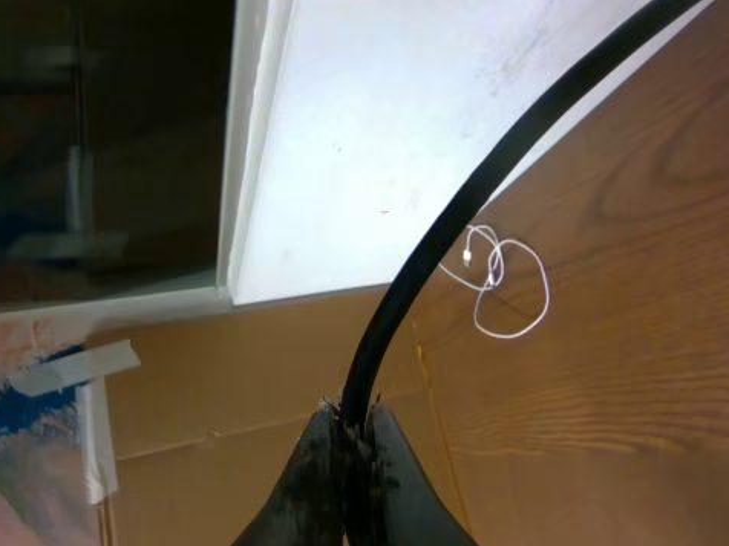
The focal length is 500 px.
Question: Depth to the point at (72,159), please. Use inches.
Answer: 32.0

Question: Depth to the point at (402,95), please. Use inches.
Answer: 17.2

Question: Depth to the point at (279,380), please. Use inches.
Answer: 36.0

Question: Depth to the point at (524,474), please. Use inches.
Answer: 29.1

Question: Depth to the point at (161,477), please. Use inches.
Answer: 31.6

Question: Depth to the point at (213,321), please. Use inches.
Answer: 36.1

